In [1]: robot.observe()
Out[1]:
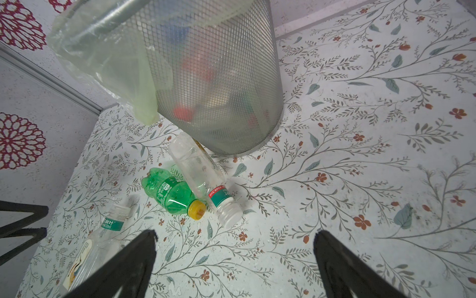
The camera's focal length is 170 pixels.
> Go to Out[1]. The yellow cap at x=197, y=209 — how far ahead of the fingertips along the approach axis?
about 15.7 cm
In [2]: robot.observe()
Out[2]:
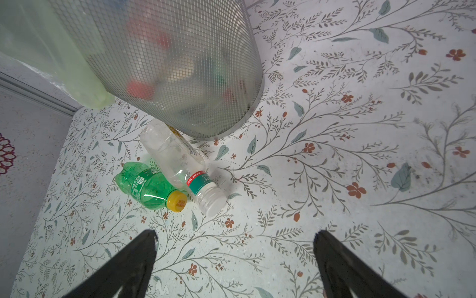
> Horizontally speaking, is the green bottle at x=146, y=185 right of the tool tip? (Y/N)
N
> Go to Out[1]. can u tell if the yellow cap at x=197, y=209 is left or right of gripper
left
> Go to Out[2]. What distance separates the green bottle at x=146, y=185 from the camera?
about 28.1 cm
